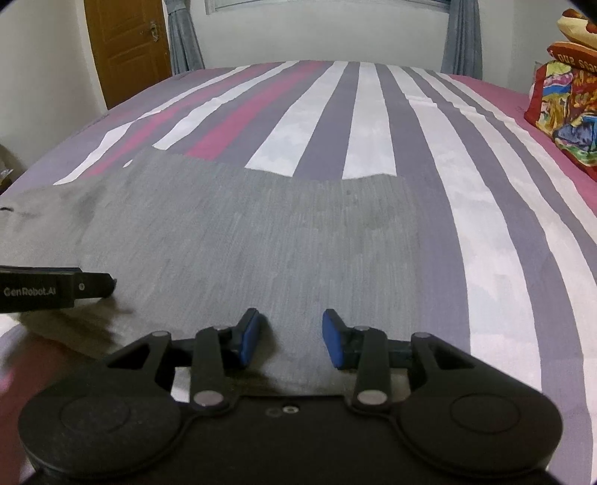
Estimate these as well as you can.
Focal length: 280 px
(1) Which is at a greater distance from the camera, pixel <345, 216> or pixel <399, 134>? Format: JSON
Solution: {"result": "pixel <399, 134>"}
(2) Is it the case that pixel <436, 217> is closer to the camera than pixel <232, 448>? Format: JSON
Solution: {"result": false}
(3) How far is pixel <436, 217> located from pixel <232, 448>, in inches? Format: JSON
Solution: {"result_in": 8.7}
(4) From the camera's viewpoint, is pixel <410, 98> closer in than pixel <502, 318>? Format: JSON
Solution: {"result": false}
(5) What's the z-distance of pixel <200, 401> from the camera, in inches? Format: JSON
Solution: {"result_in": 2.2}
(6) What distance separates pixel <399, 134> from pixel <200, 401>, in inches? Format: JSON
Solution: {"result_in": 14.6}
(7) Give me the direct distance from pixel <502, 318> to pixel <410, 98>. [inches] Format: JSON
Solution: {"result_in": 19.5}
